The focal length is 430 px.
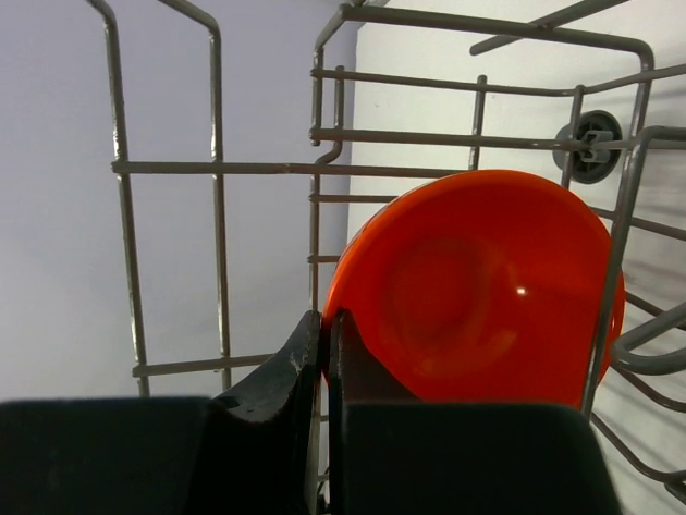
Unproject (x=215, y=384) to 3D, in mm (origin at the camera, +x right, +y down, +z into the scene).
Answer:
(-258, 257, 866)

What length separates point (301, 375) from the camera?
0.088 meters

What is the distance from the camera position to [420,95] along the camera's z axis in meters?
0.478

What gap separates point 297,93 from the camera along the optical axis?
0.743 meters

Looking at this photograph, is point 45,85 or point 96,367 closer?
point 45,85

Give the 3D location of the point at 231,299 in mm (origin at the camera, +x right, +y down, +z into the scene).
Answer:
(-213, 81, 821)

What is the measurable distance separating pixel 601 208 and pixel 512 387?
11.9 cm

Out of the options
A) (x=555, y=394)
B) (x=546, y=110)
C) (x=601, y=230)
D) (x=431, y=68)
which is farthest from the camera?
(x=431, y=68)

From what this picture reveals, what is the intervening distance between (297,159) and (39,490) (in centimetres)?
77.1

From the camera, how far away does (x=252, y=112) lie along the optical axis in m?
0.737

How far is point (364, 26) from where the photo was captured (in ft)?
2.317

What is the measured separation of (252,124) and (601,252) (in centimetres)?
68.0

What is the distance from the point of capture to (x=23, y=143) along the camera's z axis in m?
0.678

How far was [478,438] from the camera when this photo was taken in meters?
0.032

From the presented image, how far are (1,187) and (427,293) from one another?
30.63 inches

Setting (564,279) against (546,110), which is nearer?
(564,279)

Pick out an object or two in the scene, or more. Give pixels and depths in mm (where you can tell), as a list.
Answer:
- bowl [475, 290]: 189 mm
- small rack wheel [590, 146]

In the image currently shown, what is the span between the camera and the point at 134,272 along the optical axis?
155 millimetres
